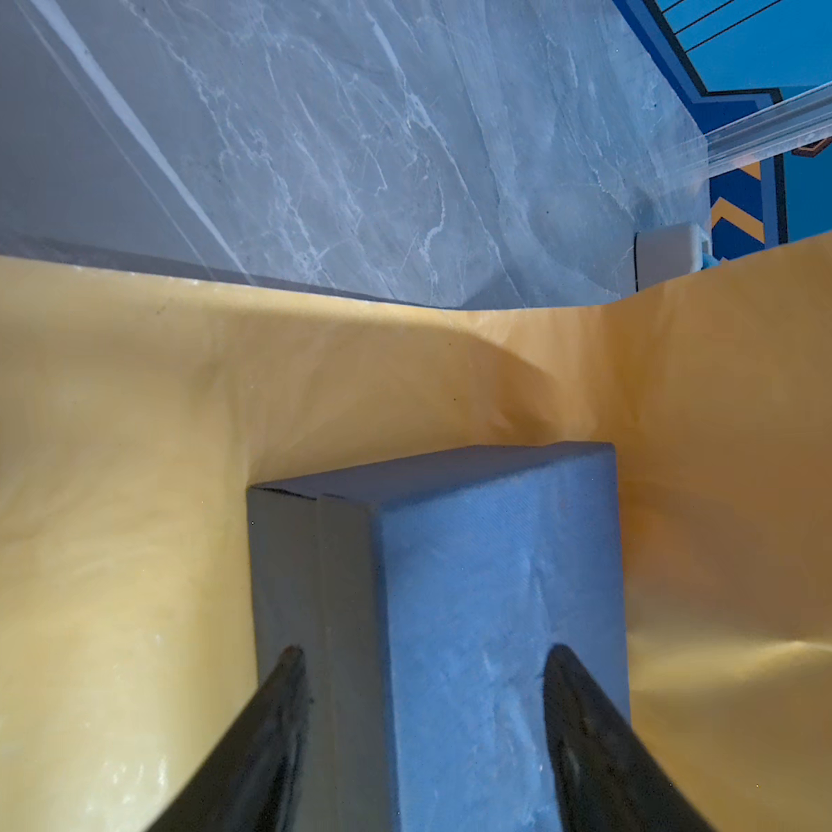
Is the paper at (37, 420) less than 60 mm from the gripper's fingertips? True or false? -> false
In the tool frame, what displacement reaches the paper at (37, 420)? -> 102 mm left, 30 mm up, 49 mm forward
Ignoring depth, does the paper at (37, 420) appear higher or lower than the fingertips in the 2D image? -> higher
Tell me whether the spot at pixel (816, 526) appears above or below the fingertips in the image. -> above
